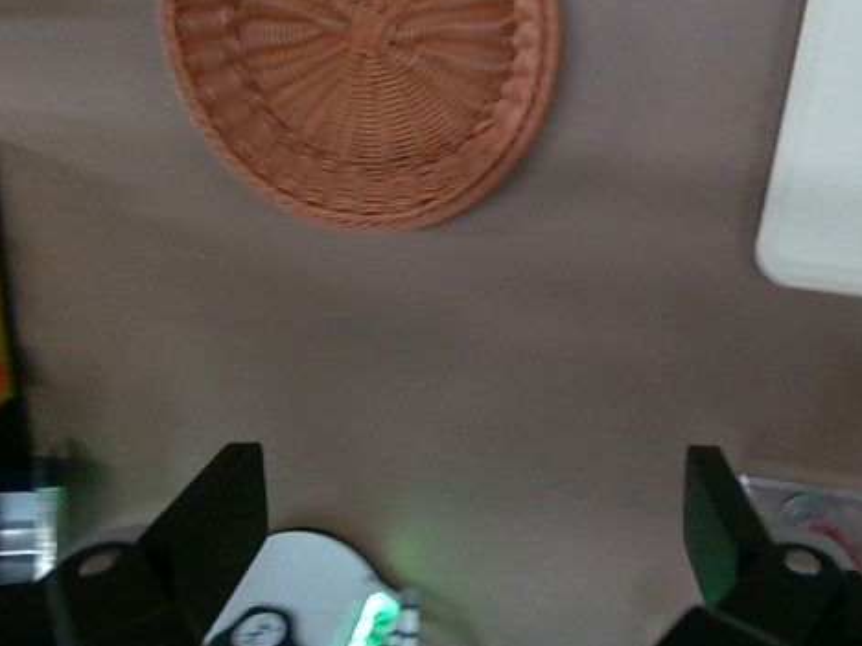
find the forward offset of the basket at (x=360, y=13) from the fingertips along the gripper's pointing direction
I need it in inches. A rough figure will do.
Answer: 16
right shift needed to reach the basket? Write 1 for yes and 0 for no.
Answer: 0
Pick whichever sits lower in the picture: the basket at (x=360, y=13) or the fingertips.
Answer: the fingertips
